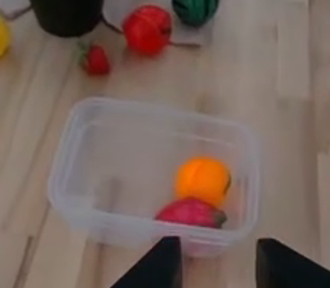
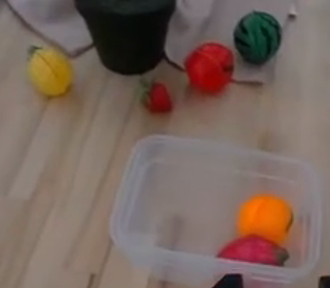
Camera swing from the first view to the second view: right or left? left
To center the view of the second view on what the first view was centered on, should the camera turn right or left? right
